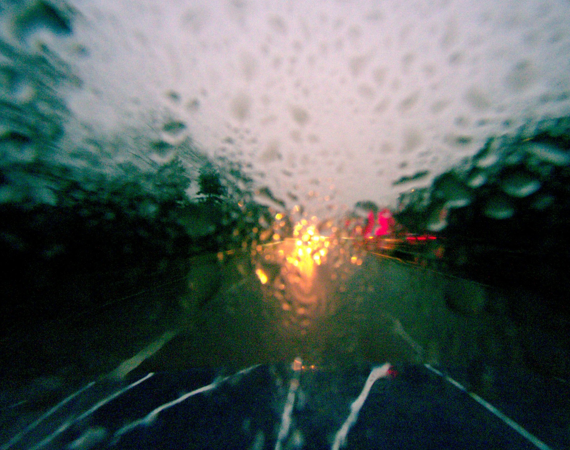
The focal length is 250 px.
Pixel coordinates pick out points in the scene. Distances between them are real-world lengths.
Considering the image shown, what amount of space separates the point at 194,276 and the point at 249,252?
53.7 feet

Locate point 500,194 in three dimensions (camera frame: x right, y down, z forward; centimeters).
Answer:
(2891, -406, 3194)

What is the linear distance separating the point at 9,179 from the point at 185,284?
6.08m

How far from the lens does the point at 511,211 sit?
1257 inches

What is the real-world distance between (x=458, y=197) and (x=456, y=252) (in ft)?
107

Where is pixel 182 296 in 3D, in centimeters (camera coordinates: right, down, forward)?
(-315, 223, 781)

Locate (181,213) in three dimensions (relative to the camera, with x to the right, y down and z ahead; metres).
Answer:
(-19.44, -2.02, 48.51)

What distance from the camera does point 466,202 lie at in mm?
35418

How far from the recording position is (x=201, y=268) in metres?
15.1

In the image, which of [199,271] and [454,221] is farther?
[454,221]

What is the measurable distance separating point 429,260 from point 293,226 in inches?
498

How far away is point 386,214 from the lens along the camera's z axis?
68.9 feet

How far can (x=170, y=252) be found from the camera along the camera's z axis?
28.0 meters

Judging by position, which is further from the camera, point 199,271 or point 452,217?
point 452,217

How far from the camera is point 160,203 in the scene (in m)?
27.3

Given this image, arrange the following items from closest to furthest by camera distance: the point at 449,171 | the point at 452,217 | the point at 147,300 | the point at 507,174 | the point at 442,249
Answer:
the point at 147,300, the point at 442,249, the point at 507,174, the point at 452,217, the point at 449,171

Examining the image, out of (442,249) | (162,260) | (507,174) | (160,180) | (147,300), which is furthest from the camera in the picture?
(507,174)

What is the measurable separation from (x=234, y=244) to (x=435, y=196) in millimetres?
39571

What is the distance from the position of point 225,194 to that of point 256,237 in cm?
1611

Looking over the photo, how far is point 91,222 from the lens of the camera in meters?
39.5

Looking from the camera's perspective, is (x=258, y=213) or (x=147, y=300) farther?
(x=258, y=213)

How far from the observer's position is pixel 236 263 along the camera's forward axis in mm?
17524

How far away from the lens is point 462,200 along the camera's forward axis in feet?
121
